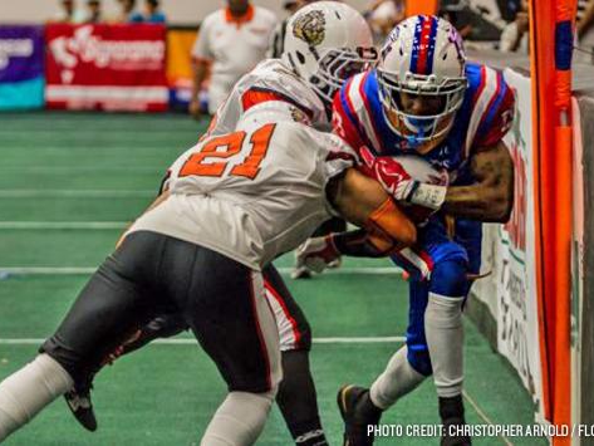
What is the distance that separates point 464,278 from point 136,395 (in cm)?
208

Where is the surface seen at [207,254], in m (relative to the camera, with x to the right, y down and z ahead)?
(-0.25, 0.09, 4.28)

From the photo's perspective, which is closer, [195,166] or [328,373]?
[195,166]

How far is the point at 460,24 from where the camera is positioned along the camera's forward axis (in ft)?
35.1

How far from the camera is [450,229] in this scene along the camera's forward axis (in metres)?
5.58

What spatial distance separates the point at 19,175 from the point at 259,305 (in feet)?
36.6

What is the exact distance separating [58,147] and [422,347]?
42.0ft

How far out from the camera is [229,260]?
4.28m

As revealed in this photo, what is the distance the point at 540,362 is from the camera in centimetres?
553

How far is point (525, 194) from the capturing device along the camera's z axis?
6547 millimetres

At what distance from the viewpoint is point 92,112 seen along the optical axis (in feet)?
74.7

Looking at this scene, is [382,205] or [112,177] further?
[112,177]

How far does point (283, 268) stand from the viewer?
10.3 metres

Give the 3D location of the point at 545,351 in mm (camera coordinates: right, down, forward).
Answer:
(863, 444, 5359)

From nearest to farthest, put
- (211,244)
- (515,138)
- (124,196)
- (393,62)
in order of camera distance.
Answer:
(211,244), (393,62), (515,138), (124,196)

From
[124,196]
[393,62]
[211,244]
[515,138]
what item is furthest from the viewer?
[124,196]

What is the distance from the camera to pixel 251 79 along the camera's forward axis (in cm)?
547

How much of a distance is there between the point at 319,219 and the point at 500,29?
24.4 feet

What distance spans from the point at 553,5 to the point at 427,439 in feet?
5.86

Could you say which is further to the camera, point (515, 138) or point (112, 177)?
point (112, 177)

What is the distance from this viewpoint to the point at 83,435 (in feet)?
20.1

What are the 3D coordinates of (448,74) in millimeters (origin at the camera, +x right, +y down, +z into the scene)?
(495, -483, 5033)

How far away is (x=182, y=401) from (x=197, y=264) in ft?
8.42
